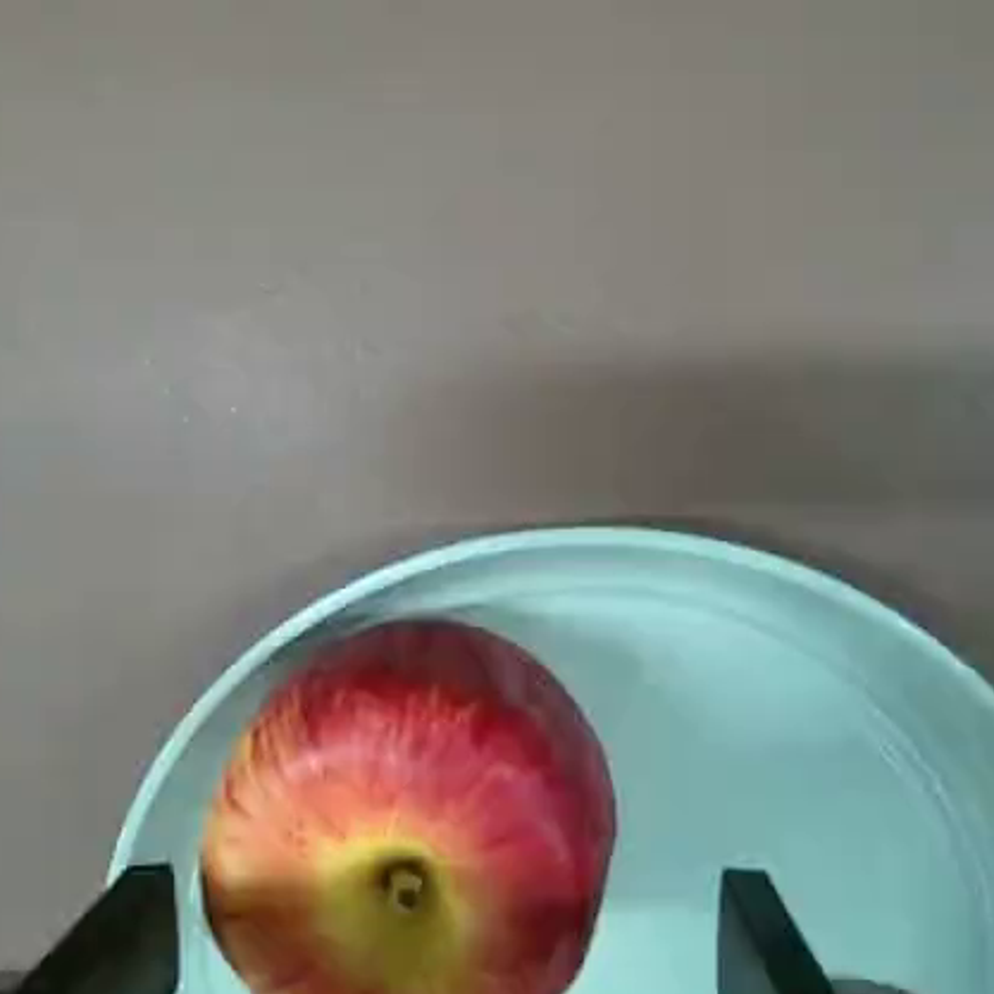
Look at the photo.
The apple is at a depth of 139 millimeters.
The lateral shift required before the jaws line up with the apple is 5 millimeters left.
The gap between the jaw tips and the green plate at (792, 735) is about 74 millimeters.
